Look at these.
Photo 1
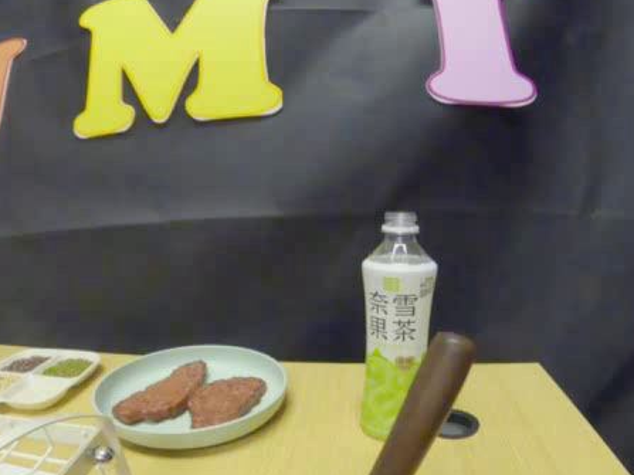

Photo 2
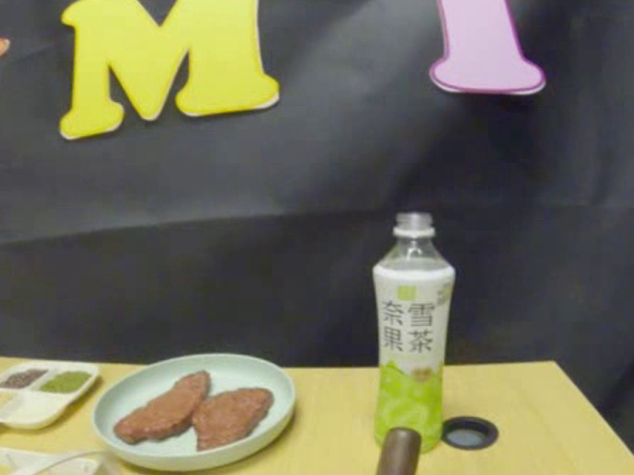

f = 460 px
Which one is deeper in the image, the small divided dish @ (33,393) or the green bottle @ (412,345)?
The small divided dish.
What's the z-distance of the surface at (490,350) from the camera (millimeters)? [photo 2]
Around 570 mm.
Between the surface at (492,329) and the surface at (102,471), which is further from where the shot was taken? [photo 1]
The surface at (492,329).
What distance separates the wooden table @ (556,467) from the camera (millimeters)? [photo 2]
Around 289 mm.
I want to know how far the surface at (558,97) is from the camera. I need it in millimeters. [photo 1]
Around 569 mm.
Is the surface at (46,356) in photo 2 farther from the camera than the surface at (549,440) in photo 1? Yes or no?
Yes.
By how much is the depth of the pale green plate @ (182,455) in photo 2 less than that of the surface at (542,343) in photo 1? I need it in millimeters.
283 mm.
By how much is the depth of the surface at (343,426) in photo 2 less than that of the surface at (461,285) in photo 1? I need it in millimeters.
203 mm.
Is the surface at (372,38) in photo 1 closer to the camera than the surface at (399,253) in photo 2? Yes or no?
No.
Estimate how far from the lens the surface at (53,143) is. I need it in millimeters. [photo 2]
Around 598 mm.
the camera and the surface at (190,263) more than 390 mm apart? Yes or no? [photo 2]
Yes.
